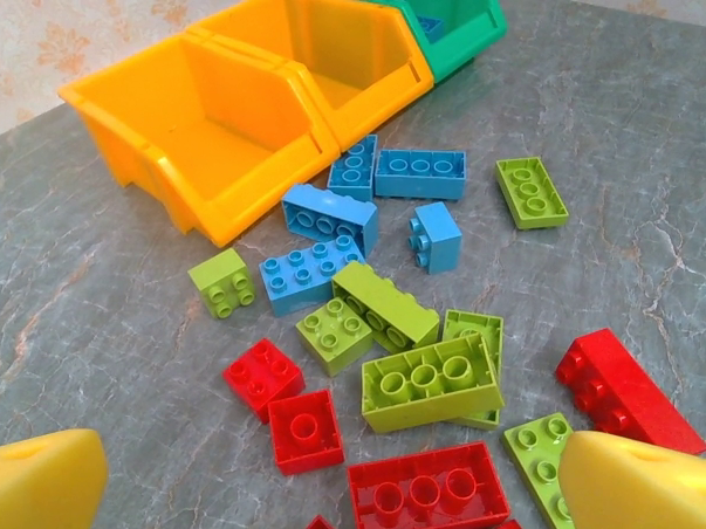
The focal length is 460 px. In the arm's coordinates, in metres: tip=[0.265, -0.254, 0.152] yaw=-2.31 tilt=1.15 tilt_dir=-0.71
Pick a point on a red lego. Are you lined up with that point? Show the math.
Red lego: pixel (433, 492)
Going straight down, the gripper lands: below the picture
Error right in the picture ~ 0.034 m
Error up in the picture ~ 0.026 m
Picture right, in the arm's axes = (cos(yaw), sin(yaw)) = (cos(-2.31), sin(-2.31)) = (-0.674, -0.739)
Picture up, in the arm's axes = (-sin(yaw), cos(yaw)) = (0.739, -0.674)
Move = error right * picture right + error up * picture up = 0.034 * (-0.674, -0.739) + 0.026 * (0.739, -0.674) = (-0.004, -0.043) m
Target = tip + move = (0.265, -0.254) + (-0.004, -0.043) = (0.261, -0.297) m
Distance to move = sqrt((-0.004)**2 + (-0.043)**2) = 0.043 m
Lined up (within 0.02 m)? 0.043 >= 0.02, so no
